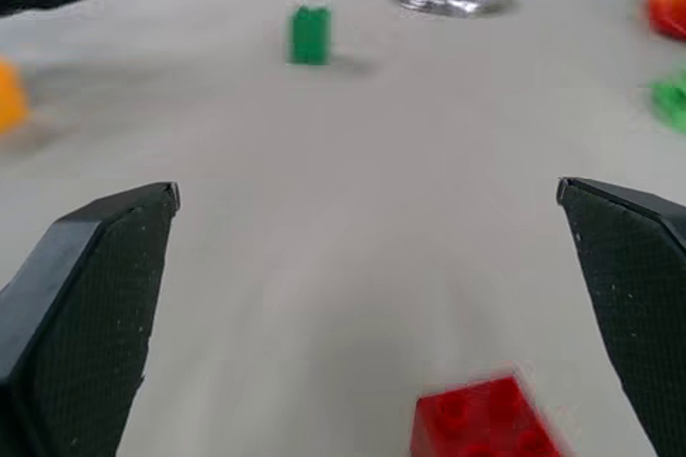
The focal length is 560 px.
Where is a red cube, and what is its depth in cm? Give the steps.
Pixel: (483, 453)
Edges: (412, 435), (551, 435)
Span in pixels = 551 - 412 = 139 px
Actual span ≈ 3.8 cm
Distance = focal length × actual span / span in pixels = 560 × 3.8 / 139 = 15.3 cm
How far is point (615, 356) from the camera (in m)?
0.085
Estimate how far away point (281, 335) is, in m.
0.222
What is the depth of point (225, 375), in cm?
20.6
